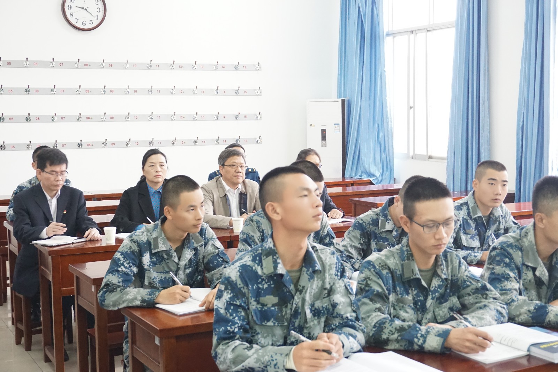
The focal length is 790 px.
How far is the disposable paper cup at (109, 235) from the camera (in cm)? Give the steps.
Edges: (109, 226), (109, 243)
Real size ≈ 10.3 cm
Apparent size = 243 − 226 = 17 px
Depth = focal length × real size ÷ apparent size = 790 × 10.3 ÷ 17 = 478.6 cm
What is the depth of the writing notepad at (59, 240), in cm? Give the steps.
Edges: (31, 243), (86, 240)
Real size ≈ 34.8 cm
Apparent size = √((86 − 31)² + (243 − 240)²) = 55 px
Depth = focal length × real size ÷ apparent size = 790 × 34.8 ÷ 55 = 499.9 cm
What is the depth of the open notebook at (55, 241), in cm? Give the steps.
Edges: (32, 243), (86, 239)
Real size ≈ 34.7 cm
Apparent size = √((86 − 32)² + (243 − 239)²) = 54 px
Depth = focal length × real size ÷ apparent size = 790 × 34.7 ÷ 54 = 507.6 cm
